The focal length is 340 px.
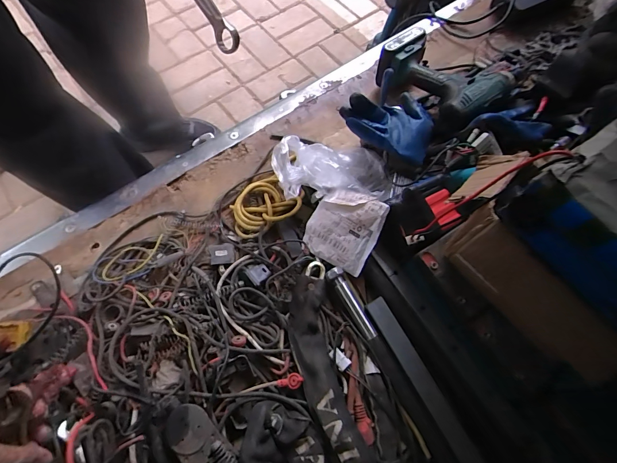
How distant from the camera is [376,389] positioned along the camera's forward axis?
1.385ft

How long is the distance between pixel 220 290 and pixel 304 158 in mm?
230

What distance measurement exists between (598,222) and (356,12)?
120.0 cm

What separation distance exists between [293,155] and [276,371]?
312mm

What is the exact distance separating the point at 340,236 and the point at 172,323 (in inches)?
9.87

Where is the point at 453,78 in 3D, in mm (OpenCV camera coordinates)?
(251, -265, 590)

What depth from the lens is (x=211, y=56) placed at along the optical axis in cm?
107.4

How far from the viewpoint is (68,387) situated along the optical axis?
416 mm

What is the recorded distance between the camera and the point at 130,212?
1.756 ft

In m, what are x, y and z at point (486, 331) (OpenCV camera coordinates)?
(0.211, 0.118, 0.405)

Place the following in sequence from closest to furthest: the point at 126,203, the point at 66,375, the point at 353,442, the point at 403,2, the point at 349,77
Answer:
1. the point at 353,442
2. the point at 66,375
3. the point at 126,203
4. the point at 349,77
5. the point at 403,2

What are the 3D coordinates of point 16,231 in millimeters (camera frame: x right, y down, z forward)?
(-706, -1, 825)

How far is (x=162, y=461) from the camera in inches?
14.44

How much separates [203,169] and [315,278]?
26.4 centimetres

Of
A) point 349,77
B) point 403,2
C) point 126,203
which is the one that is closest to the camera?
point 126,203

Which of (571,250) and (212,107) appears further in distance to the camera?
(212,107)

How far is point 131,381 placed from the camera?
1.285 feet

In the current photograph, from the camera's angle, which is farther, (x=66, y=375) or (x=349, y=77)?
(x=349, y=77)

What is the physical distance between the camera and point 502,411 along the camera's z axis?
0.410 m

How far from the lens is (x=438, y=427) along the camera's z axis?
40.5cm

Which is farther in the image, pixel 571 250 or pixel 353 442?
pixel 353 442

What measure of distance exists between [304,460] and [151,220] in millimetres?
390

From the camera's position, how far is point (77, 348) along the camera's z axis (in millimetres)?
437
